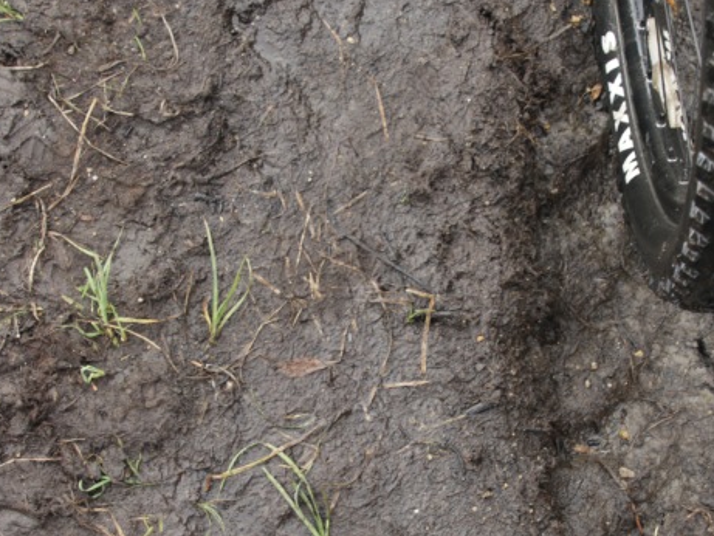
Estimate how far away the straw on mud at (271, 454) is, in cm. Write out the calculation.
Edges: (206, 487), (321, 425)
Real size ~ 8.9 cm
Size in the image = sqrt((321 - 206)**2 + (487 - 425)**2) = 131 px
Focal length ~ 2390 px
Distance from the camera = focal length * real size / size in the image = 2390 * 8.9 / 131 = 162.4 cm
